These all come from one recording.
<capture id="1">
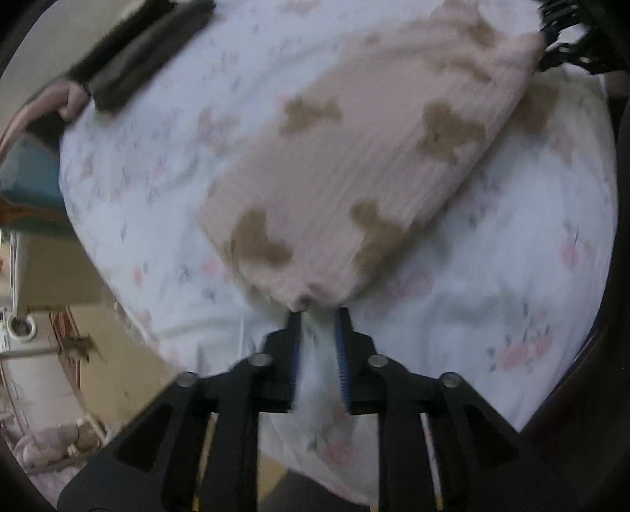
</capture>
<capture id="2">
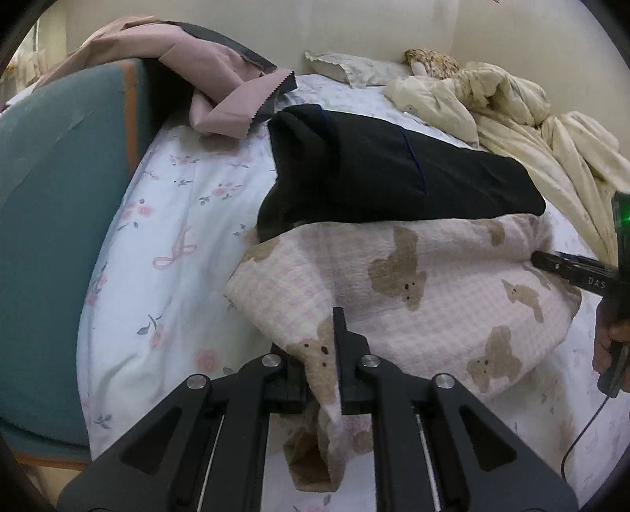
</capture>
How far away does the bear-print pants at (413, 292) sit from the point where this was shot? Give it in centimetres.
It's roughly 12.2 centimeters from the lens.
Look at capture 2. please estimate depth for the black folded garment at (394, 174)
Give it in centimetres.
It's about 13.9 centimeters away.
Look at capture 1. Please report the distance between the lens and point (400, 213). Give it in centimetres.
Close to 11.5 centimeters.
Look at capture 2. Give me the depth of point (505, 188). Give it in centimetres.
Looks like 17.5 centimeters.
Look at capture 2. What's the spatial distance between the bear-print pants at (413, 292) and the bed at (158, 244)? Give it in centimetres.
They're about 23.6 centimeters apart.
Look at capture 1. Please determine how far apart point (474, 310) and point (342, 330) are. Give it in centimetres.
The distance is about 7.8 centimeters.
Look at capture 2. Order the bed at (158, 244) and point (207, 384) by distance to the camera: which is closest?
Pretty sure it's point (207, 384).
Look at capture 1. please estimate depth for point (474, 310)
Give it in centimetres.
That's 11.2 centimeters.
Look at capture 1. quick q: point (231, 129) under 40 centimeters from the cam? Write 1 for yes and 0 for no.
1
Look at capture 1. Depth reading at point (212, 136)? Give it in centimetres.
About 19.3 centimeters from the camera.
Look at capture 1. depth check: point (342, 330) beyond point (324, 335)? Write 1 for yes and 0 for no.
0
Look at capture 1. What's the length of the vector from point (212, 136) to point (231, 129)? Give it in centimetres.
About 2.0 centimeters, straight-line.
